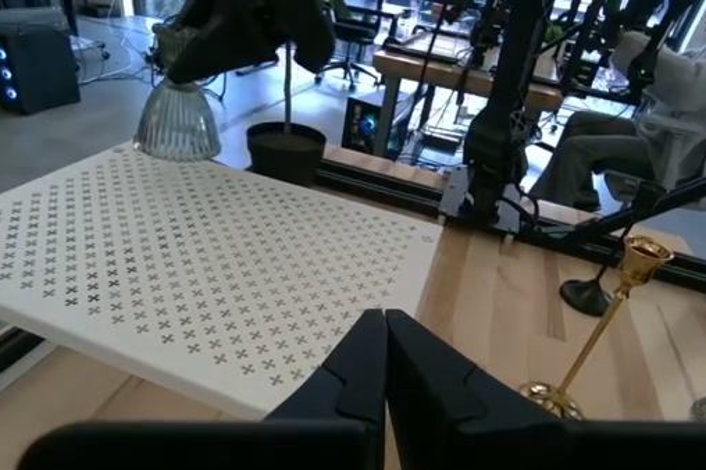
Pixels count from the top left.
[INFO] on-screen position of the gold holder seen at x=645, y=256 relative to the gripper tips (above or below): above
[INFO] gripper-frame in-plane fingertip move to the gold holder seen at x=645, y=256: 20.6 centimeters to the right / 5.6 centimeters down
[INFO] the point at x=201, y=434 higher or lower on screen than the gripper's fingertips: lower
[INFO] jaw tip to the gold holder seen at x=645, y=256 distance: 29.7 centimeters
